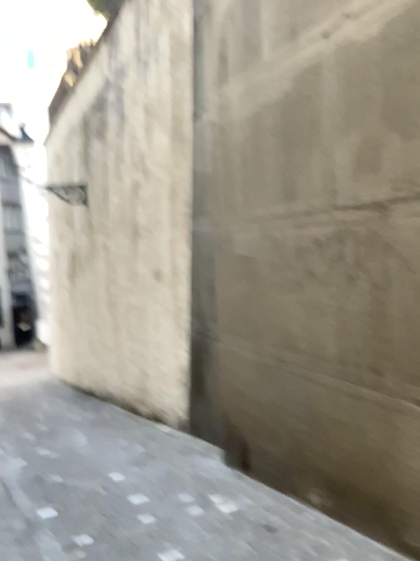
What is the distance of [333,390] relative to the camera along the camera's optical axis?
4252 mm

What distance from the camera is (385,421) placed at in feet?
12.2

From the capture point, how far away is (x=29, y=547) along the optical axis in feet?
14.9

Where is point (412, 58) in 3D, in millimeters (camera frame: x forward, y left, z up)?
(3218, -902, 989)

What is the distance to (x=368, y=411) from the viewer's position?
152 inches

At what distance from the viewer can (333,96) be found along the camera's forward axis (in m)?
3.98

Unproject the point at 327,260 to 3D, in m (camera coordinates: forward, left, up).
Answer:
(4.22, -0.68, 0.12)

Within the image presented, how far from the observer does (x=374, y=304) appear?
3731 mm

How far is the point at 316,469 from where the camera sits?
4548 mm

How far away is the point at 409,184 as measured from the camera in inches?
132

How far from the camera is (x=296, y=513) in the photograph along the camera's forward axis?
4.46 meters

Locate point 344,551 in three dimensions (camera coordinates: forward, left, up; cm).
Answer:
(366, -67, -136)
